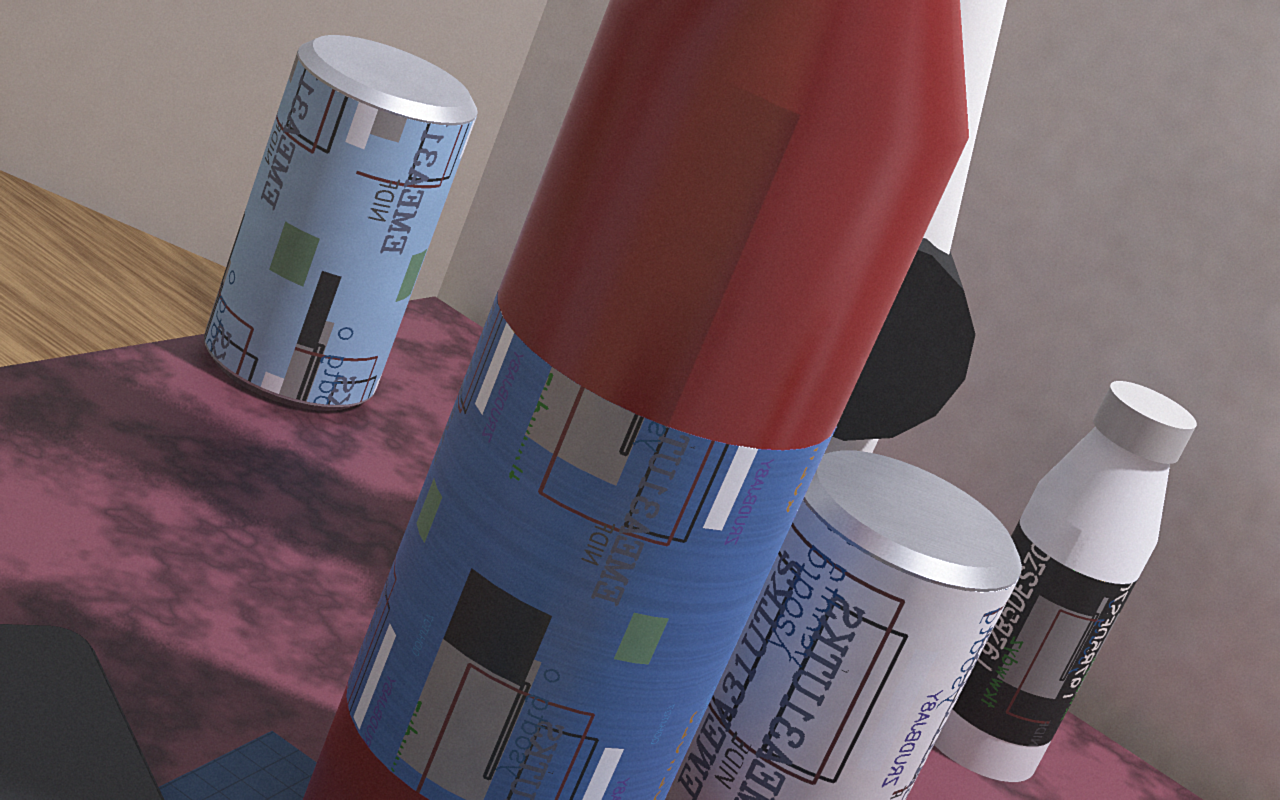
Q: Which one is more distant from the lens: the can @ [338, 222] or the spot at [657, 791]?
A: the can @ [338, 222]
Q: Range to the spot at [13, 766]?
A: ~54.3 centimetres
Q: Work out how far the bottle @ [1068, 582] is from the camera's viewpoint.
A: ~71.5 centimetres
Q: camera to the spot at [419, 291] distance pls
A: ~317.5 centimetres
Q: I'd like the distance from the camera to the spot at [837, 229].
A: ~48.1 centimetres
